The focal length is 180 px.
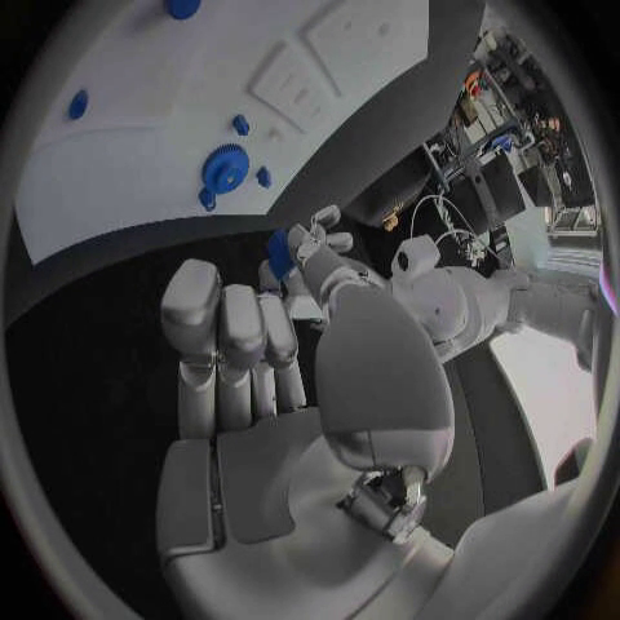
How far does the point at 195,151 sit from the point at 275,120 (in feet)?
0.31

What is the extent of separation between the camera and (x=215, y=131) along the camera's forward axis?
124 millimetres

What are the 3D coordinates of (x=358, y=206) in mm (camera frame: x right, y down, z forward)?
(370, -573, 1094)

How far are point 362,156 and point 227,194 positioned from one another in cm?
32.3

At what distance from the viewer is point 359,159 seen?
1.152ft

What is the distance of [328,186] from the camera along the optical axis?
404 mm

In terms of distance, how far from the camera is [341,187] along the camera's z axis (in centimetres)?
44.8

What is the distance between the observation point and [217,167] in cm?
15.5

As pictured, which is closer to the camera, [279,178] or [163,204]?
[163,204]

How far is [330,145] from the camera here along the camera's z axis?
26.0 centimetres

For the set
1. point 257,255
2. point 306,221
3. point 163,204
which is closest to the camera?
point 163,204

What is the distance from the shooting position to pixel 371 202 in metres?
1.08

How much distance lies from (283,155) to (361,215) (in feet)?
3.52

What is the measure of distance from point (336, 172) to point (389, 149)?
17.9cm

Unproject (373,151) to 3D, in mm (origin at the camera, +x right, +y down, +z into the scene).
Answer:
(170, -311, 343)

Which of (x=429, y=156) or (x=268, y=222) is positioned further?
(x=429, y=156)

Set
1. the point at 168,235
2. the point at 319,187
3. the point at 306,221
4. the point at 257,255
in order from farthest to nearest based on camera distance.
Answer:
the point at 257,255 → the point at 306,221 → the point at 319,187 → the point at 168,235

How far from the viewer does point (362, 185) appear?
50.6 cm

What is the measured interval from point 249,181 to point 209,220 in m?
0.09

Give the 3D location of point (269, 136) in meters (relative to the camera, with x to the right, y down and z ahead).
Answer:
(-0.044, -0.171, 0.172)

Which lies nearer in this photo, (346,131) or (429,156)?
(346,131)

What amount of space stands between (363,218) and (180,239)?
1.19 meters

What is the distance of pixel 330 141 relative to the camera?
25.1 cm
